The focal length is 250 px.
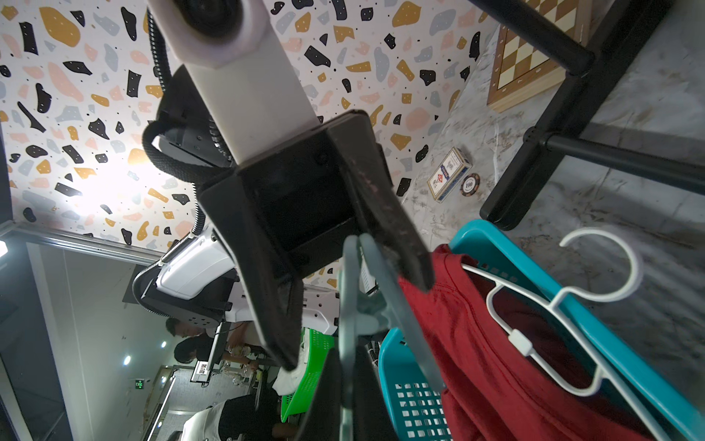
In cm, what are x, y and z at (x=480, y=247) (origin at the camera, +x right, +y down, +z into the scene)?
(15.5, 3.1, 28.8)

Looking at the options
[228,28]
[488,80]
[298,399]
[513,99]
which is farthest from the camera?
[298,399]

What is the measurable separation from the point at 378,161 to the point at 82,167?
85.0 centimetres

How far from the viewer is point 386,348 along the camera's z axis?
0.37m

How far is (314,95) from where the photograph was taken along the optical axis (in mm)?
594

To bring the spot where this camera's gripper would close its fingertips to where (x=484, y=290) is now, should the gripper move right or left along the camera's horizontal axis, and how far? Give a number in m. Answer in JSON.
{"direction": "right", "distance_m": 0.141}

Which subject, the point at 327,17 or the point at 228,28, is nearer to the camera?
the point at 228,28

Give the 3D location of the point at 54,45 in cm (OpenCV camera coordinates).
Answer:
(-59.9, -33.1, 50.4)

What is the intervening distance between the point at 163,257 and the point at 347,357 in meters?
0.36

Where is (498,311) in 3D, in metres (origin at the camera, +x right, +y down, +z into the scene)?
(0.140, 0.080, 0.227)

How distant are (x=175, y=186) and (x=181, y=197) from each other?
1.32 inches

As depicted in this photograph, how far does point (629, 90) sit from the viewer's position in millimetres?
264

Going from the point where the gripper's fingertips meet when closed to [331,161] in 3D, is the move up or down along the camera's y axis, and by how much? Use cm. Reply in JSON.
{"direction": "up", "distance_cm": 7.8}

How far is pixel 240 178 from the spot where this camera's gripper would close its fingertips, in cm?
8.5

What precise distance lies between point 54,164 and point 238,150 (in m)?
0.83

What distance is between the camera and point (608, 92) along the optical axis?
279mm

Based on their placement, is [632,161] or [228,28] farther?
[632,161]

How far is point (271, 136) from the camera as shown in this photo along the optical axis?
122 millimetres

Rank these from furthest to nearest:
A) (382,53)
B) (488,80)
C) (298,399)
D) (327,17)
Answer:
1. (298,399)
2. (382,53)
3. (327,17)
4. (488,80)

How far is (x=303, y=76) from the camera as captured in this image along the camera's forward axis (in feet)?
1.88

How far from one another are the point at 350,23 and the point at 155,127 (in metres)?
0.52

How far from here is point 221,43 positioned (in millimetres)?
93

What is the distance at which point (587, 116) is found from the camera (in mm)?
289

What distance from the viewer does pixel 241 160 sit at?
4.83 inches

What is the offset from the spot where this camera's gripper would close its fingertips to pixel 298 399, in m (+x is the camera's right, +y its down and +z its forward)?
(-0.158, 0.492, 0.702)

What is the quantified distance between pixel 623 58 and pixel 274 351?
423 mm
